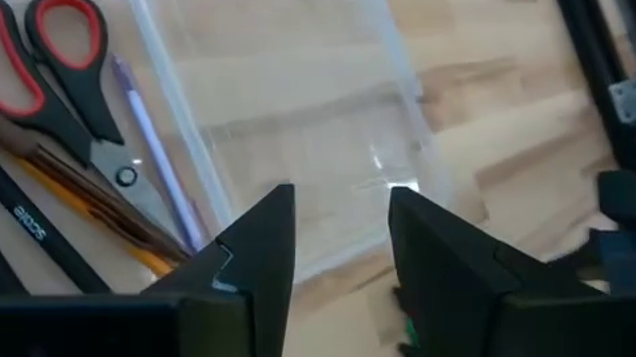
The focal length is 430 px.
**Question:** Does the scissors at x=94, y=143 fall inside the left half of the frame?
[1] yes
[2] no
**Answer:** 1

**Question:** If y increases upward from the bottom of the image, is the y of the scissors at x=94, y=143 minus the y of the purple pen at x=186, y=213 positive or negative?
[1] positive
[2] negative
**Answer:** 1

